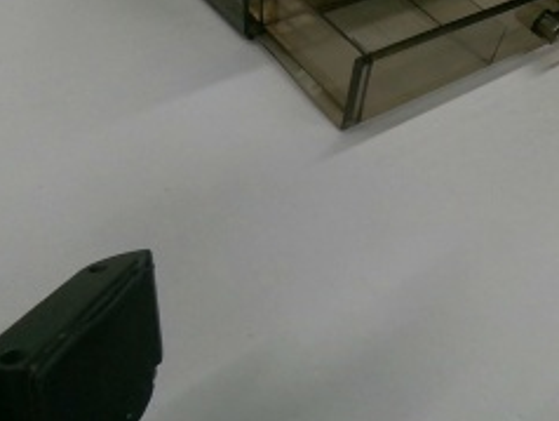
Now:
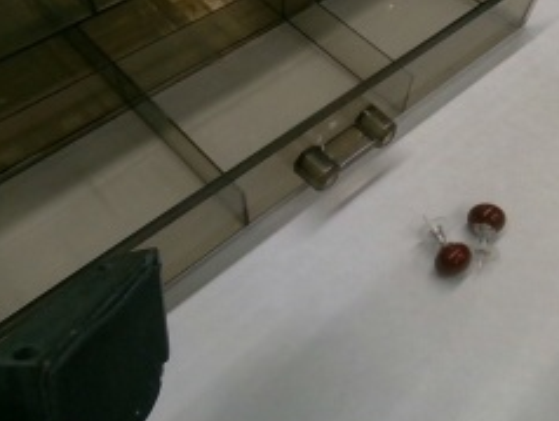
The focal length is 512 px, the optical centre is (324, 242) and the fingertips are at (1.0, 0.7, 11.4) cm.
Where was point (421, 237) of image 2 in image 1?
out of view
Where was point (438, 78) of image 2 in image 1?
out of view
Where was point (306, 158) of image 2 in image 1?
[541, 20]
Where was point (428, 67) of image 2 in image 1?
out of view
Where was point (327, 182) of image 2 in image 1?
[556, 37]
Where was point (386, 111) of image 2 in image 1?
out of view
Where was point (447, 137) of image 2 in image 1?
out of view
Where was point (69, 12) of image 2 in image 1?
out of view
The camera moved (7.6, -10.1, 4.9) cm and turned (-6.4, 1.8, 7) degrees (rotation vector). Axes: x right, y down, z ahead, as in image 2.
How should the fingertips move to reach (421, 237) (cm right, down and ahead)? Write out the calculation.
Same point in image 1: out of view, so can't triangulate
Estimated depth ≈ 16.0 cm
Right of the camera = (x − centre x) × depth / focal length = (421 − 324) × 16.0 / 512 = 3.0 cm
Down from the camera = (y − centre y) × depth / focal length = (237 − 242) × 16.0 / 512 = -0.2 cm
Offset = (right, down, depth) − fingertips = (3.0, -0.2, 16.0) − (1.0, 0.7, 11.4) = (2.0, -0.9, 4.6) cm
Would closing now pinch that exact spot? no
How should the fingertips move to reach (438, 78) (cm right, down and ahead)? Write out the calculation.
Same point in image 1: out of view, so can't triangulate
Estimated depth ≈ 18.5 cm
Right of the camera = (x − centre x) × depth / focal length = (438 − 324) × 18.5 / 512 = 4.1 cm
Down from the camera = (y − centre y) × depth / focal length = (78 − 242) × 18.5 / 512 = -5.9 cm
Offset = (right, down, depth) − fingertips = (4.1, -5.9, 18.5) − (1.0, 0.7, 11.4) = (3.1, -6.6, 7.1) cm
Would closing now pinch that exact spot? no
